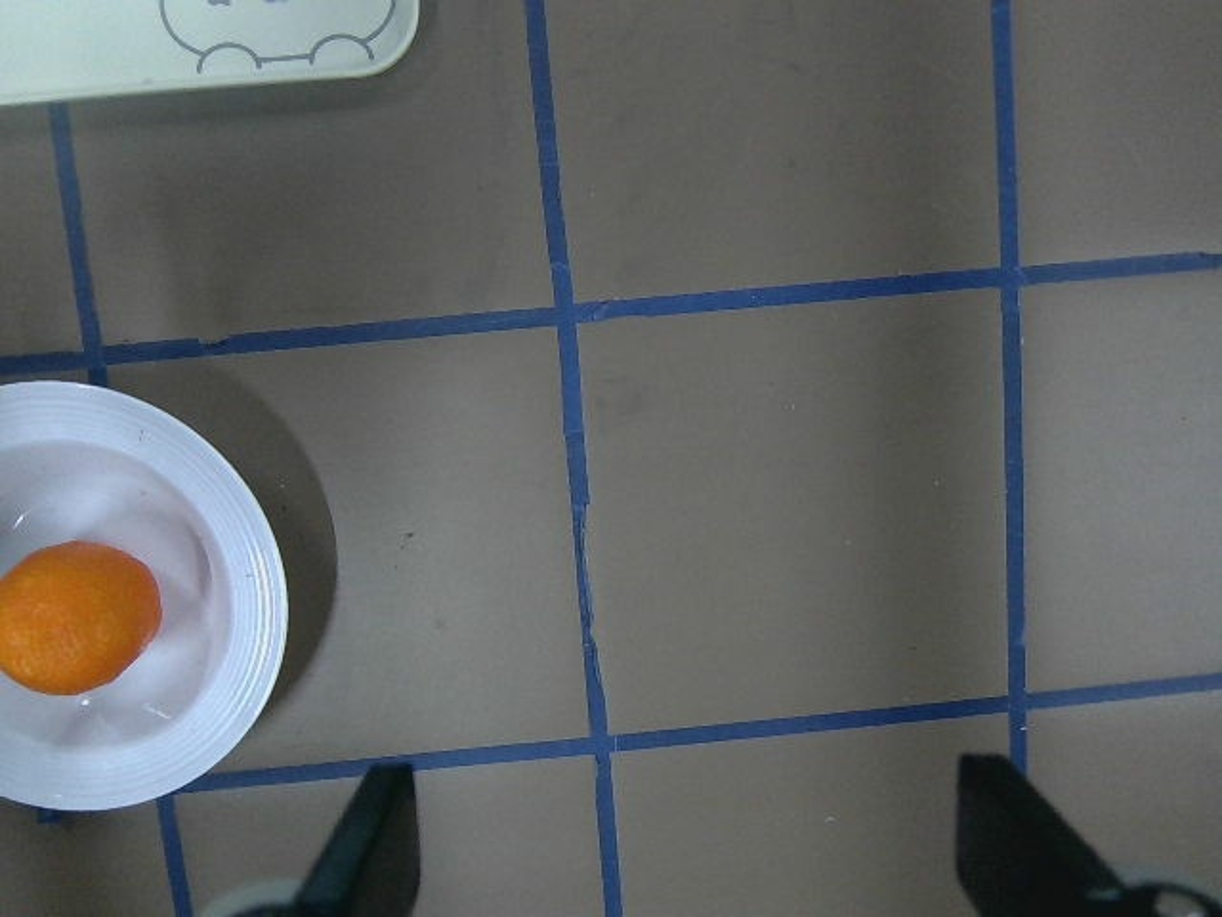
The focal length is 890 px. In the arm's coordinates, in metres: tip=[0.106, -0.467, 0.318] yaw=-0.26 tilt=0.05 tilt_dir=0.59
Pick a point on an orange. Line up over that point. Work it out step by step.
Orange: pixel (79, 602)
Going straight down, the gripper lands at: (618, 522)
Offset right in the image ≈ -0.253 m
Offset up in the image ≈ -0.021 m
Image right, in the arm's axes = (cos(yaw), sin(yaw)) = (cos(-0.26), sin(-0.26)) = (0.966, -0.257)
Image up, in the arm's axes = (-sin(yaw), cos(yaw)) = (0.257, 0.966)
Move = offset right × image right + offset up × image up = -0.253 × (0.966, -0.257) + (-0.021) × (0.257, 0.966) = (-0.250, 0.045) m
Goal = tip + move = (0.106, -0.467) + (-0.250, 0.045) = (-0.144, -0.422) m
Distance to move = √((-0.250)² + 0.045²) = 0.254 m
Already lined up (within 0.02 m)? 0.254 ≥ 0.02, so no
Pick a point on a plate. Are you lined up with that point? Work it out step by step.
Plate: pixel (100, 467)
Going straight down, the gripper lands at: (618, 522)
Offset right in the image ≈ -0.263 m
Offset up in the image ≈ 0.039 m
Image right, in the arm's axes = (cos(yaw), sin(yaw)) = (cos(-0.26), sin(-0.26)) = (0.966, -0.257)
Image up, in the arm's axes = (-sin(yaw), cos(yaw)) = (0.257, 0.966)
Move = offset right × image right + offset up × image up = -0.263 × (0.966, -0.257) + 0.039 × (0.257, 0.966) = (-0.244, 0.105) m
Goal = tip + move = (0.106, -0.467) + (-0.244, 0.105) = (-0.138, -0.362) m
Distance to move = √((-0.244)² + 0.105²) = 0.266 m
Lined up (within 0.02 m)? 0.266 ≥ 0.02, so no
